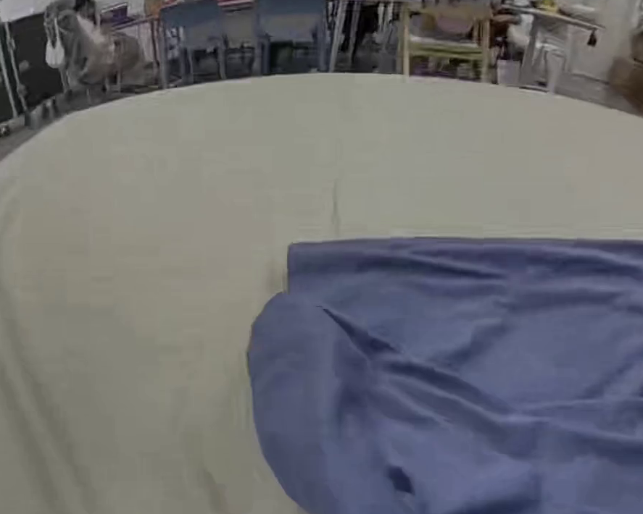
From the viewpoint of this photo, the surface at column 275, row 197 is 46.5 cm away.
The estimated distance from the surface at column 176, row 196 to the surface at column 302, row 417 is 38.3 cm.
The estimated depth of the surface at column 333, row 217 from the camera is 42.1 cm.
Measured from the camera, the surface at column 176, row 196 is 49.6 cm away.
The estimated distance from the surface at column 333, row 217 to the surface at column 221, row 140 is 32.9 cm.
In this image, the depth of the surface at column 192, row 147 is roughly 64.4 cm.
The photo places the surface at column 302, row 417 at a depth of 18.9 cm.
